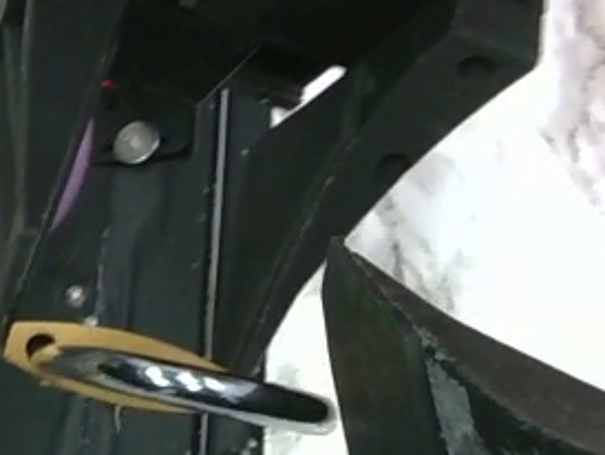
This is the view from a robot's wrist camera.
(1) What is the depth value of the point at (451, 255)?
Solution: Maybe 44.6 cm.
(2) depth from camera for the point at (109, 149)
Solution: The point at (109, 149) sits about 52.9 cm away.
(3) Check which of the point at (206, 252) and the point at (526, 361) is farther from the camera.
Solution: I think the point at (206, 252).
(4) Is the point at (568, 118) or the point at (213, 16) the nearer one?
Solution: I'd say the point at (213, 16).
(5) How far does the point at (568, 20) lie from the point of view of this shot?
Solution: I'd estimate 48.9 cm.
